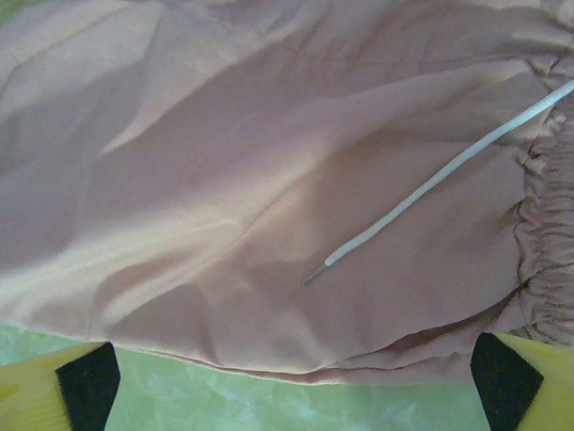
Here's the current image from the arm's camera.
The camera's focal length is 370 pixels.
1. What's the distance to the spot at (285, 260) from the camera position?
24.6 cm
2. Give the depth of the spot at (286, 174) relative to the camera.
23.2 cm
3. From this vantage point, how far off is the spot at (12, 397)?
6.7 cm
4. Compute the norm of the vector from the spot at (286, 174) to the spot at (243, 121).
4.6 cm
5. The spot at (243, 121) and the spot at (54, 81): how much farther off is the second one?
5.5 cm
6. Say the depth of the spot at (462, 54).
23.5 cm
